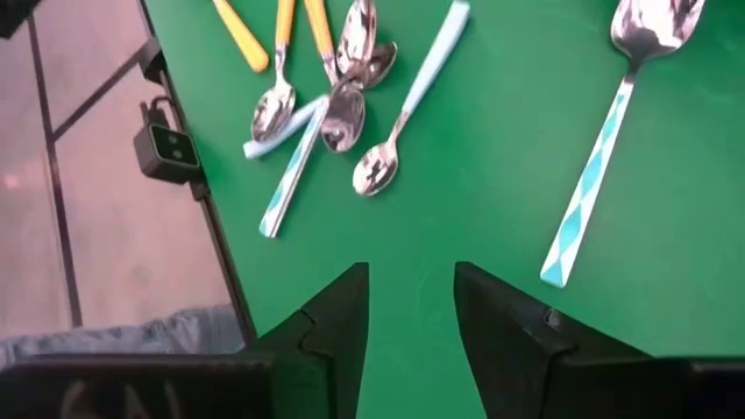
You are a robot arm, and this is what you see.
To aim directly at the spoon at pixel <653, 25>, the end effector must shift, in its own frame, up.
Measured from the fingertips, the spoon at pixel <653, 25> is 22.1 centimeters away.
